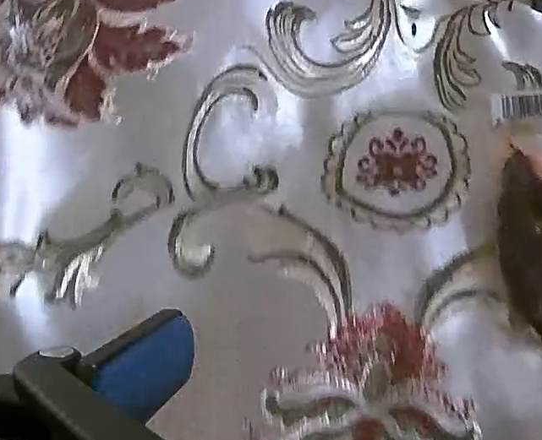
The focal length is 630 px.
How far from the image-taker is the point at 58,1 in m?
0.322

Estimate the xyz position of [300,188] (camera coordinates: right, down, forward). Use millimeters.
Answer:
(12, -13, 267)

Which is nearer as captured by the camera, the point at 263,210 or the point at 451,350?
the point at 451,350

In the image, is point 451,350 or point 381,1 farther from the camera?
point 381,1

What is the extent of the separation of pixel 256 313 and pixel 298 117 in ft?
0.355

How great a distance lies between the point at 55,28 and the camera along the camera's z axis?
0.311m

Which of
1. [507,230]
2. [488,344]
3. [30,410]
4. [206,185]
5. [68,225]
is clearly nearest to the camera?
[30,410]

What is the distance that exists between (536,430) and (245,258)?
12.0cm

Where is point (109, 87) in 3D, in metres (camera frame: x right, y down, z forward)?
(-0.079, -0.061, 0.292)

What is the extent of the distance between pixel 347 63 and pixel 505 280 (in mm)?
141

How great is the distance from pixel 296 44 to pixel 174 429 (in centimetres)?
18.8

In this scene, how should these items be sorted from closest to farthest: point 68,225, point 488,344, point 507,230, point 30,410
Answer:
point 30,410 < point 488,344 < point 507,230 < point 68,225

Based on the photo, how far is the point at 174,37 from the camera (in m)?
0.286

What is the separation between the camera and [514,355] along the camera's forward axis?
0.201m

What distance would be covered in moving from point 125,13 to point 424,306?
193 millimetres

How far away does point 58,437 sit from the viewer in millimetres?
82

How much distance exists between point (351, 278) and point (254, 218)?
0.149 feet

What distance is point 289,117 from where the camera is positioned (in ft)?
0.963

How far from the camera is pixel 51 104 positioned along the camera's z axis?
290 millimetres

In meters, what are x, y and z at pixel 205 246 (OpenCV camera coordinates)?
(-0.025, 0.010, 0.240)

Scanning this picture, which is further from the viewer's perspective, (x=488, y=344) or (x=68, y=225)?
(x=68, y=225)

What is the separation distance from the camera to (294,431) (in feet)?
0.659

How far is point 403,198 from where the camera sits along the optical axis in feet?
0.813
